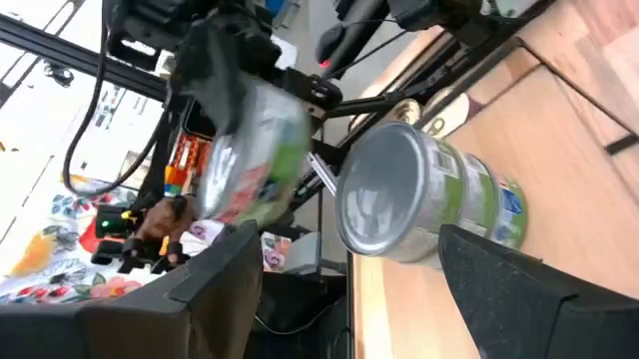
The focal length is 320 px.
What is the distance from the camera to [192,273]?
0.225ft

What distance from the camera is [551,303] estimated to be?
0.205ft

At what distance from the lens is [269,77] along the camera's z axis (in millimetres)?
268

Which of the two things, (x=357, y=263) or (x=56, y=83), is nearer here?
(x=357, y=263)

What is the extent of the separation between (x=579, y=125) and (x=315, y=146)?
511 mm

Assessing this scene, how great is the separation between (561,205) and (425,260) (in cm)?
8.8

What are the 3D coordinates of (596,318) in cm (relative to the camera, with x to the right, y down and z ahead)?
(4.6, 2.3, 5.4)

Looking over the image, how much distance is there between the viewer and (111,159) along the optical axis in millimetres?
2717

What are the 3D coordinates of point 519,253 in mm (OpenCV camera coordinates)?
(50, 18, 81)

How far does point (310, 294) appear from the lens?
0.750 m

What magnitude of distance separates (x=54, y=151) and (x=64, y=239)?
0.900 meters

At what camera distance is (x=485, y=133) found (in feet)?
0.839

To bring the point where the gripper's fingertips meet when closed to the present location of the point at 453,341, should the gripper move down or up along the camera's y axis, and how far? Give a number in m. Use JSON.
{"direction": "down", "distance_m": 0.094}

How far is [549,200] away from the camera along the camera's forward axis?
0.197 meters

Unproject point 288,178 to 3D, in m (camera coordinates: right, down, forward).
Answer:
(-0.018, -0.002, 0.164)

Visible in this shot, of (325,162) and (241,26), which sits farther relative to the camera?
(325,162)

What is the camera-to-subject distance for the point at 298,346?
2.246 ft

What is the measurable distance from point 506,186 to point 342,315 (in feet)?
1.599

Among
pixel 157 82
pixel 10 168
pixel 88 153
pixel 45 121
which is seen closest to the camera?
pixel 157 82

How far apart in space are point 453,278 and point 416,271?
189 mm

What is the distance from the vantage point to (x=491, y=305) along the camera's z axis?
81 millimetres

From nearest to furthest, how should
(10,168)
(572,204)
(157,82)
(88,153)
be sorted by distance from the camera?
(572,204) → (157,82) → (10,168) → (88,153)

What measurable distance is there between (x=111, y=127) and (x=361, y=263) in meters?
3.045

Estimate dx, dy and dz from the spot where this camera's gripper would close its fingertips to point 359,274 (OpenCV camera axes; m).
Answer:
(0.053, 0.145, 0.465)

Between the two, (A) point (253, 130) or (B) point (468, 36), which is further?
(B) point (468, 36)

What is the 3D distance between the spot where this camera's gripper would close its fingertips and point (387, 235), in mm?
70

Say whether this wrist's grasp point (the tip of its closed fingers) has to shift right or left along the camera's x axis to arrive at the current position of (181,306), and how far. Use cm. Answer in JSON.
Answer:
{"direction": "left", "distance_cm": 3.6}
